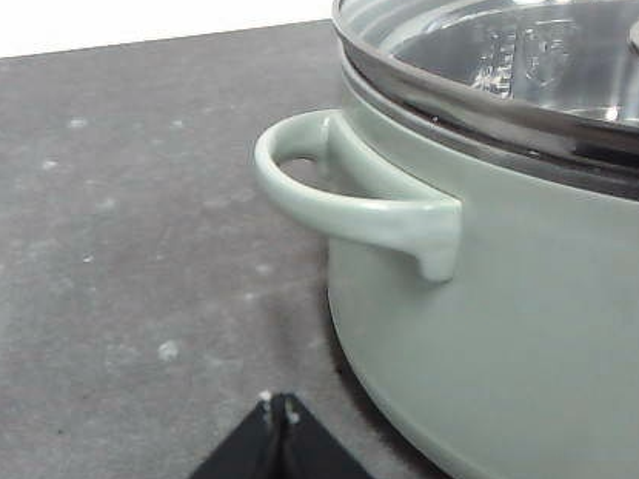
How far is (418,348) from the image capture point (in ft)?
0.721

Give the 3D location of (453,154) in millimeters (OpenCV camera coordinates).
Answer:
(34, -21, 182)

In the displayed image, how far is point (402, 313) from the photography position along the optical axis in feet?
0.722

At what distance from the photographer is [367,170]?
20.7 centimetres

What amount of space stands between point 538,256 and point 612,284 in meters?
0.018

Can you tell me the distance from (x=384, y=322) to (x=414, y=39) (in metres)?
0.126

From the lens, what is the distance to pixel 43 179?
1.541ft

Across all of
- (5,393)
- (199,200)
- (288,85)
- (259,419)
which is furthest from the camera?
(288,85)

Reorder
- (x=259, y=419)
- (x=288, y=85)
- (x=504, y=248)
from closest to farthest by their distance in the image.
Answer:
(x=259, y=419) → (x=504, y=248) → (x=288, y=85)

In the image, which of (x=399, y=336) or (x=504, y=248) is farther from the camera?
(x=399, y=336)

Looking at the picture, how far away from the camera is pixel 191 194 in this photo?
0.444 meters

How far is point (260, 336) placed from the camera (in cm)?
32.6

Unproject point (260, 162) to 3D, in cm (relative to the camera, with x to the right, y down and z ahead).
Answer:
(-1.7, -2.3, 20.6)

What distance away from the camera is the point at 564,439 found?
0.195 meters

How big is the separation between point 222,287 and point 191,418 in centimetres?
9.1

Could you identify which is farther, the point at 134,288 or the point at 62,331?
the point at 134,288

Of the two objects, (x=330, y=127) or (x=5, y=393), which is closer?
(x=330, y=127)

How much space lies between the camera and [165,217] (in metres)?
0.420

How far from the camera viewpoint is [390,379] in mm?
240

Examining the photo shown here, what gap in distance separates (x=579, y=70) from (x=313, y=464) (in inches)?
11.21

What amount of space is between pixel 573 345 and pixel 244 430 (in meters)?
0.102

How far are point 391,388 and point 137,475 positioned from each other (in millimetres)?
104

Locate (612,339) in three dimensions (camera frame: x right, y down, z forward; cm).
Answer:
(7.1, 2.4, 17.4)
